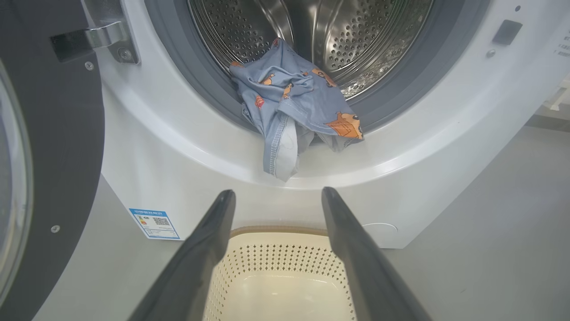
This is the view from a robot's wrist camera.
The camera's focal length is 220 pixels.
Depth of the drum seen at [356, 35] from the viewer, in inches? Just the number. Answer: 21
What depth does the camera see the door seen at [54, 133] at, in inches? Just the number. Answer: 7
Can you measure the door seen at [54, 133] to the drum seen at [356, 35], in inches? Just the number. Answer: 23
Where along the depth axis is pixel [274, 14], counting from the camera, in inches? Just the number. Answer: 20
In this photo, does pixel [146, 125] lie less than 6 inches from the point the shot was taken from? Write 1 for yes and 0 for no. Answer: 0
